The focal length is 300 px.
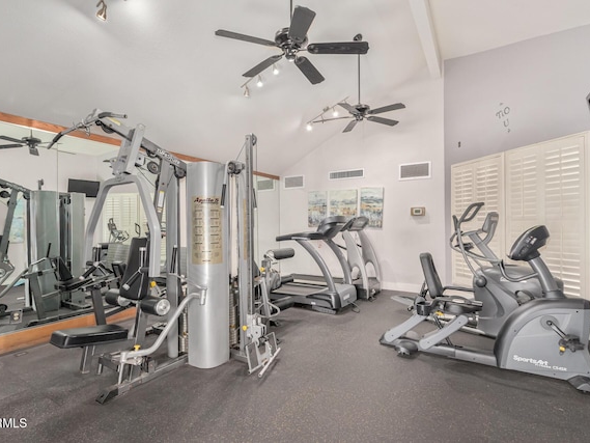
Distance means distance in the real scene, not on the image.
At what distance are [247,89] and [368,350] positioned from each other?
378cm

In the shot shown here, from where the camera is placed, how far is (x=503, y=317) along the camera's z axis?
3339mm

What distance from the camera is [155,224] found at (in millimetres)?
2047

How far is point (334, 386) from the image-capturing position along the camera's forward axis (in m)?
2.49

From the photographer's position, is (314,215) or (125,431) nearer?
(125,431)

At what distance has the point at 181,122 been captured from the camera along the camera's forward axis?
4.59 meters

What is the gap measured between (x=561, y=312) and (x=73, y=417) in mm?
3804

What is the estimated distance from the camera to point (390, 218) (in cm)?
632

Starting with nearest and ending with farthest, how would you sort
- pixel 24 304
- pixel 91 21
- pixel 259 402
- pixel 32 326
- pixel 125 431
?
pixel 125 431 < pixel 259 402 < pixel 91 21 < pixel 32 326 < pixel 24 304

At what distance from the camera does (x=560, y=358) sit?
8.19 ft

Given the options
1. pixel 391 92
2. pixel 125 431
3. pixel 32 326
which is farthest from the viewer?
pixel 391 92

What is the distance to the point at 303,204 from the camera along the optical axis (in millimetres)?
7453

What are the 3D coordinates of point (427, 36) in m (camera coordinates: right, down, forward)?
(1.93, -2.70, 4.42)

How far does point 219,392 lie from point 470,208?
3.47m

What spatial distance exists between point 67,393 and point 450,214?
582 cm

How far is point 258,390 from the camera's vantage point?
239 cm

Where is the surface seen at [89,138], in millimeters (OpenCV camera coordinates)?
(-2802, -1130, 3960)

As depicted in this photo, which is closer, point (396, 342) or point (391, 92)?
point (396, 342)

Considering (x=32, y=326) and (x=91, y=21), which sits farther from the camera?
(x=32, y=326)

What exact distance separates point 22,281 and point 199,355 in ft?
11.7

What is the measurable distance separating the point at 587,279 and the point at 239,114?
518 centimetres

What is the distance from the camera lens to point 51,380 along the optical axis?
2.52 meters

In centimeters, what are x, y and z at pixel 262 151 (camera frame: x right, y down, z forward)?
(-71, -151, 644)
